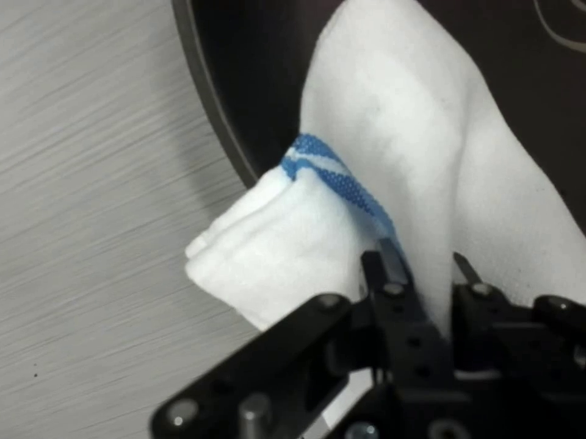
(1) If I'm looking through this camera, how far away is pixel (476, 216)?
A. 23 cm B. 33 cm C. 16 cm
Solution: C
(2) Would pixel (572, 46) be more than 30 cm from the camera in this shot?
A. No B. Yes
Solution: A
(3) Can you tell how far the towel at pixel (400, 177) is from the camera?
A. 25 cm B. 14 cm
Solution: B
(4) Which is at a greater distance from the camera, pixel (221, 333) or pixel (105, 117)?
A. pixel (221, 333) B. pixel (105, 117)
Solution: A
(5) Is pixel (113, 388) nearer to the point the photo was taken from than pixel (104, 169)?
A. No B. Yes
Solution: A
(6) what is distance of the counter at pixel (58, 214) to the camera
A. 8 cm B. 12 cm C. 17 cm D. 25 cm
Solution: D
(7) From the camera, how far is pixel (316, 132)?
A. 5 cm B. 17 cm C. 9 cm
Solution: B
